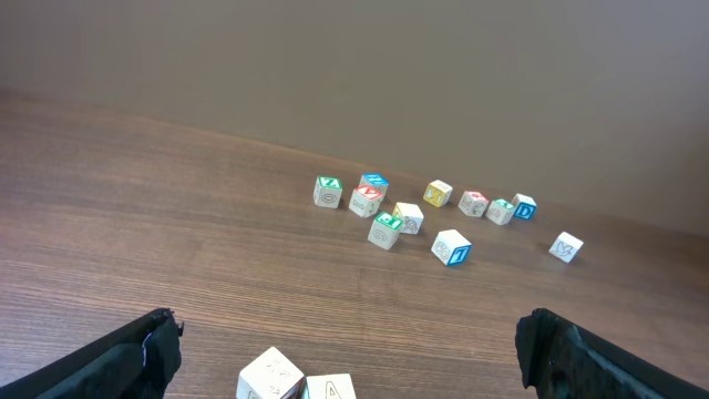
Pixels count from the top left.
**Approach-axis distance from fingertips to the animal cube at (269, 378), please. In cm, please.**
8.1

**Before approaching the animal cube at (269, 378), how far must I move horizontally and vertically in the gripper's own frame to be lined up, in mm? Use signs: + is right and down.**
[-53, 127]

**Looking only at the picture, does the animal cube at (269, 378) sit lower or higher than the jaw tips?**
lower

